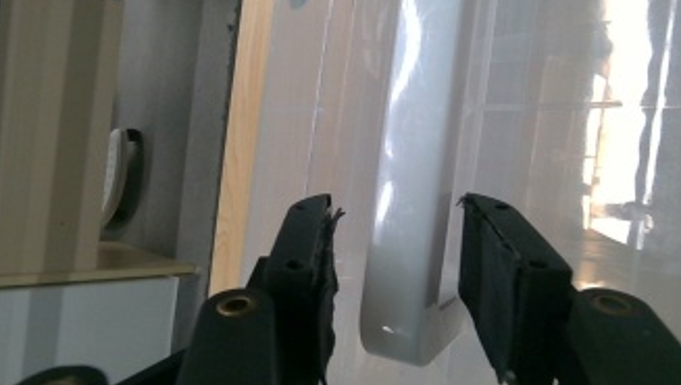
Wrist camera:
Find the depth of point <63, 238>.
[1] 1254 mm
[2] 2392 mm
1

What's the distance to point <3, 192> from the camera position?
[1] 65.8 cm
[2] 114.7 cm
2

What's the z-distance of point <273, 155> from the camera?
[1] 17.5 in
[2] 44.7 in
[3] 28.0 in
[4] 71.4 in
1

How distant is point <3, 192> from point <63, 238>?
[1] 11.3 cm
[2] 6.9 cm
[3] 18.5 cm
3

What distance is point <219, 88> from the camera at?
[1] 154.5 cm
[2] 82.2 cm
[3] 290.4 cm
1

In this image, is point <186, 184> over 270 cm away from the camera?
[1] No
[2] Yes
1

